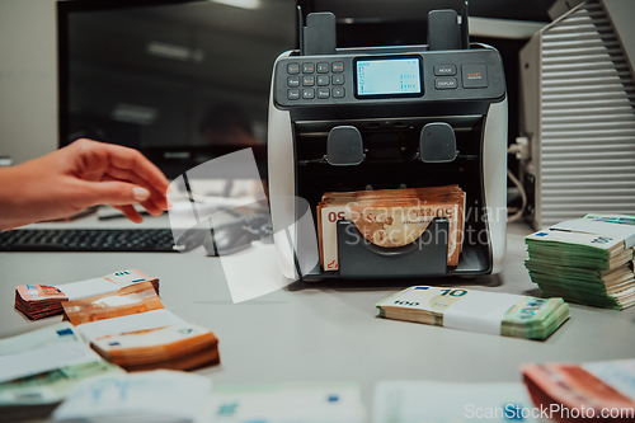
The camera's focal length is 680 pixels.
- the banded bundle of cash located at (x=478, y=311) measured length: 16.5 cm
- the banknote feed tray located at (x=393, y=257) distance from lens: 68.3 cm
- the 50 euro banknote located at (x=389, y=224) length estimate: 14.4 cm
- the money counting machine located at (x=387, y=145) real width: 24.8 cm
